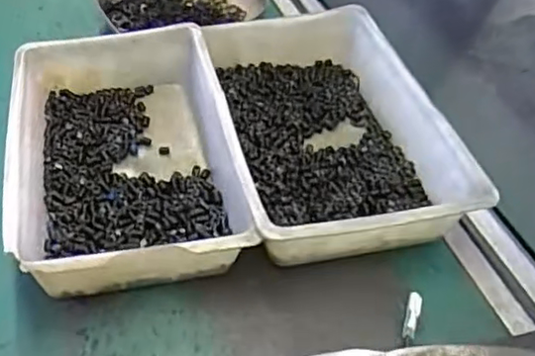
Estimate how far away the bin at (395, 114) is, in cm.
40.4
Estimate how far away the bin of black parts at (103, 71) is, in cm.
39.4
